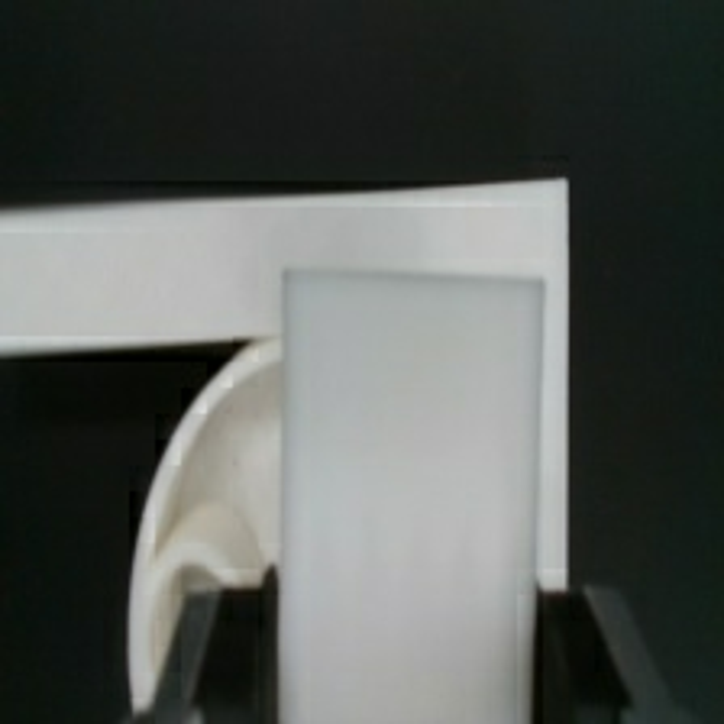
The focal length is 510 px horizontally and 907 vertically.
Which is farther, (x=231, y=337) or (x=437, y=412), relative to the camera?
(x=231, y=337)

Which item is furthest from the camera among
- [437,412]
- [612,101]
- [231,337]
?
[612,101]

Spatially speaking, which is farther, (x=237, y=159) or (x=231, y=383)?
(x=237, y=159)

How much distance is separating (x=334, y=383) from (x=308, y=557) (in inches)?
0.84

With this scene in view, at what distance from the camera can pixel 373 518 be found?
4.20 inches

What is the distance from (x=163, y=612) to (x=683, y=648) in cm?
17.0

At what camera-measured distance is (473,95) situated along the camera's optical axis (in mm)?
160

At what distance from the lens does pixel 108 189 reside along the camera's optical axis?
163mm

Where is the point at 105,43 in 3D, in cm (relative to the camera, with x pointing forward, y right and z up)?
(15.9, -8.1, 5.5)

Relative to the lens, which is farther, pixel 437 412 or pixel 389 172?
pixel 389 172

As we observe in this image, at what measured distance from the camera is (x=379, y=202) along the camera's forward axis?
0.436 feet

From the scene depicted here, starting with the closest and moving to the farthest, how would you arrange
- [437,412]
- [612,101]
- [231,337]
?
[437,412], [231,337], [612,101]

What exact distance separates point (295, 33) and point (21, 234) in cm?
8.2

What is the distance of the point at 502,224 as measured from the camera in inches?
5.26

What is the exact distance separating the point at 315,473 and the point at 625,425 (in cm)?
11.3

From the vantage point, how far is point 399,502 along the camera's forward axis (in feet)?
0.350

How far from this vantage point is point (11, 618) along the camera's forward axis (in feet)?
0.573

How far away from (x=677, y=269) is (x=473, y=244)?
77mm

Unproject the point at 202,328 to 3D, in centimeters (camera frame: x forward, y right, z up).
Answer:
(13.6, -4.4, 0.4)

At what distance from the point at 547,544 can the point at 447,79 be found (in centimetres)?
8.4

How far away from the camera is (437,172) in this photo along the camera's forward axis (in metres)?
0.162

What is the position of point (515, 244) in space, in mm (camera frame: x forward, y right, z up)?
(134, 39, 17)

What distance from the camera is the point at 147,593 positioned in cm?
14.3
